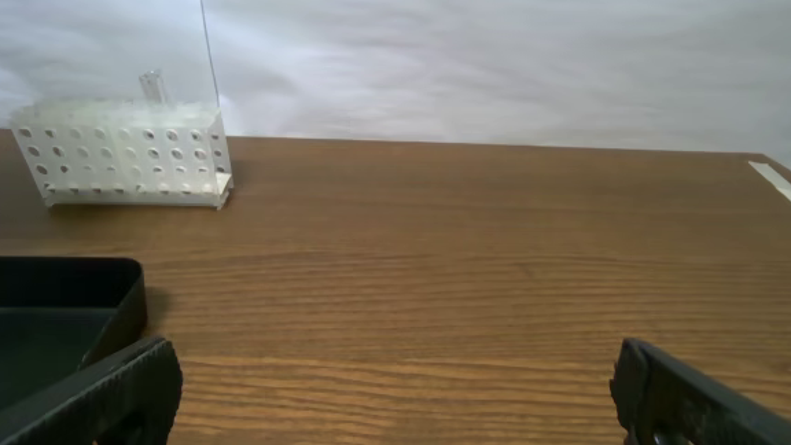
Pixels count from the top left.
For moving the white perforated plastic rack @ column 114, row 151 to the tray @ column 50, row 309, state the direction in the image: up or down.
1. up
2. down

2. down

Right or left: which way would the white perforated plastic rack @ column 114, row 151 need to move to be horizontally centred in the frame?
1. left
2. right

2. right

For the gripper to line itself up with the tray @ column 50, row 309, does it need to move left or right?
1. left
2. right

1. left

